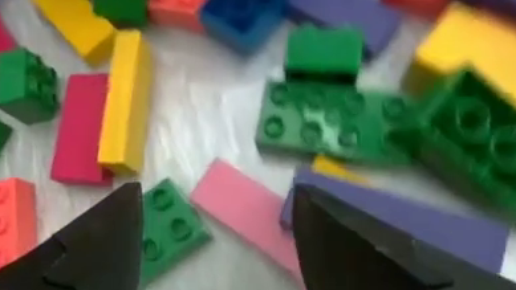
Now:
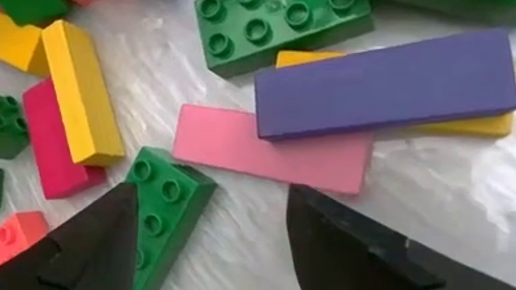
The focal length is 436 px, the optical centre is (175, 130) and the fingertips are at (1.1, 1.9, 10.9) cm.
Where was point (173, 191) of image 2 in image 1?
[180, 228]
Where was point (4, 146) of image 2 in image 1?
[29, 111]
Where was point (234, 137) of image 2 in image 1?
[253, 208]
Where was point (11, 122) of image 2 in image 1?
[46, 94]
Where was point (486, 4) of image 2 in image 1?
[497, 202]
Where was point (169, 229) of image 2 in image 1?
[161, 259]
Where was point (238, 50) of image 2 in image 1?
[286, 138]
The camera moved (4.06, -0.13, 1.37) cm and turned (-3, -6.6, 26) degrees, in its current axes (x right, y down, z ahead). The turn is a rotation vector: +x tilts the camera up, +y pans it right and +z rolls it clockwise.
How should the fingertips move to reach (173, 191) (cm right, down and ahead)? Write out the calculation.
Same point in image 1: (180, 228)
Lens distortion: small
Corrected for the turn = (180, 228) rotated by (3, 6.6, -26) degrees = (266, 183)
Parallax in x = 266 − 173 = 93 px
Pixels from centre = 266 − 175 = 91 px
Depth = (focal length × move right − pixels from centre × move ahead) / parallax = (436 × 4.06 − 91 × 1.37) / 93 = (1770.16 − 124.67) / 93 = 1645.49 / 93 = 17.7 cm
Right of the camera = (x − centre x) × depth / focal length = (173 − 175) × 17.7 / 436 = -0.1 cm
Down from the camera = (y − centre y) × depth / focal length = (191 − 130) × 17.7 / 436 = 2.5 cm
Offset = (right, down, depth) − fingertips = (-0.1, 2.5, 17.7) − (1.1, 1.9, 10.9) = (-1.2, 0.6, 6.8) cm
Between the fingers? no
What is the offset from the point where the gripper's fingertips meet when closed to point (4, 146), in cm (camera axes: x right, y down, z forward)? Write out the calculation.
Same point in image 1: (29, 111)
Lens distortion: small
Corrected for the turn = (29, 111) rotated by (3, 6.6, -26) degrees = (83, 143)
Parallax in x = 83 − 4 = 79 px
Pixels from centre = 83 − 175 = -92 px
Depth = (focal length × move right − pixels from centre × move ahead) / parallax = (436 × 4.06 − (-92) × 1.37) / 79 = (1770.16 − (-126.04)) / 79 = 1896.2 / 79 = 24.0 cm
Right of the camera = (x − centre x) × depth / focal length = (4 − 175) × 24.0 / 436 = -9.4 cm
Down from the camera = (y − centre y) × depth / focal length = (146 − 130) × 24.0 / 436 = 0.9 cm
Offset = (right, down, depth) − fingertips = (-9.4, 0.9, 24.0) − (1.1, 1.9, 10.9) = (-10.5, -1.0, 13.1) cm
Between the fingers? no
